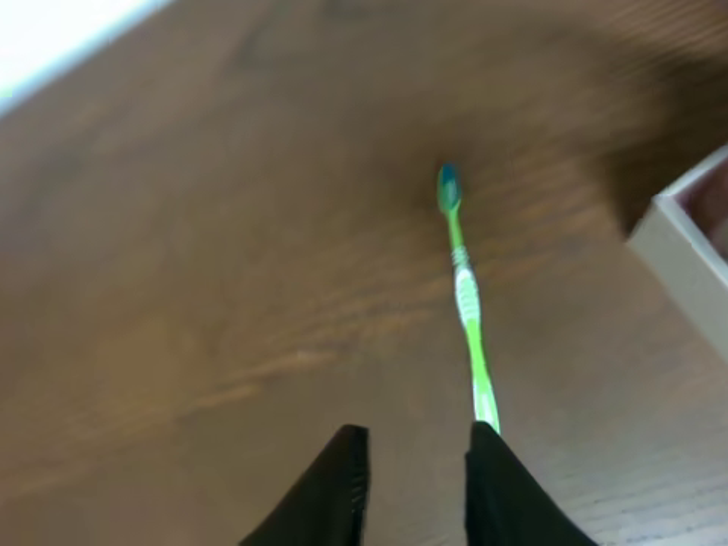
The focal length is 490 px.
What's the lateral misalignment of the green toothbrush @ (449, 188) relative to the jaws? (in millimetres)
right 30 mm
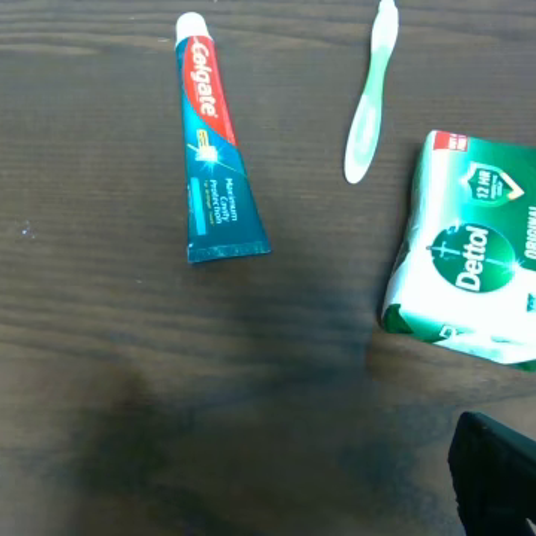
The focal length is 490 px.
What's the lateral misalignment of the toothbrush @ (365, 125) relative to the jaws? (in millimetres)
right 74 mm
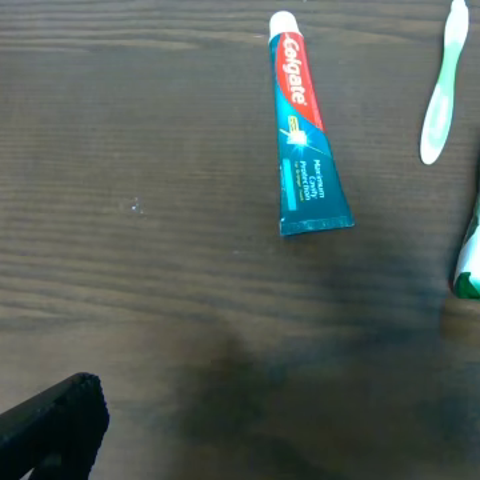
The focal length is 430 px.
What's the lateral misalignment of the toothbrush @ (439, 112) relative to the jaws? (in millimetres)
right 74 mm
